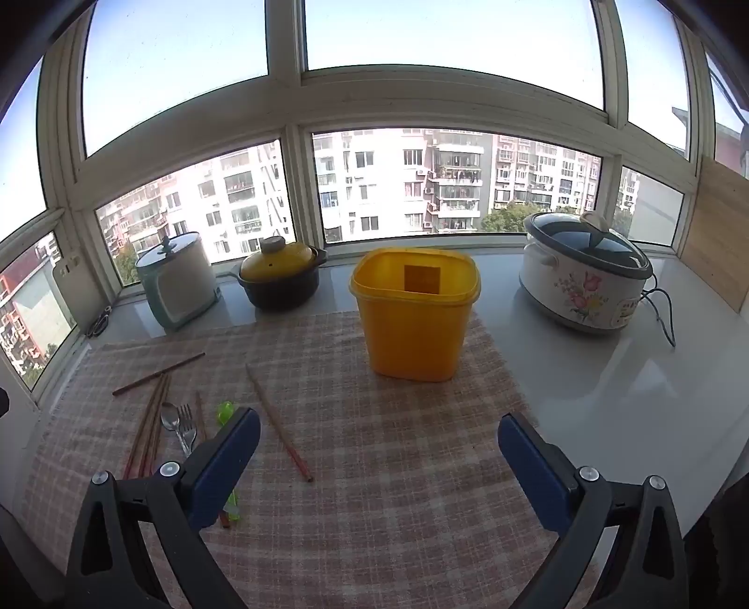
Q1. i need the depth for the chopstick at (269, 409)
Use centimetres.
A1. 34.6 centimetres

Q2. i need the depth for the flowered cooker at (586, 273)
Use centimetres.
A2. 34.9 centimetres

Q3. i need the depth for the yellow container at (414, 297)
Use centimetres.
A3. 28.1 centimetres

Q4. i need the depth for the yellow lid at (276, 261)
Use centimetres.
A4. 48.0 centimetres

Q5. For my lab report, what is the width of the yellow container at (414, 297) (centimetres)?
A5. 12.0 centimetres

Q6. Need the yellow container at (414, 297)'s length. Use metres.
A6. 0.170 metres

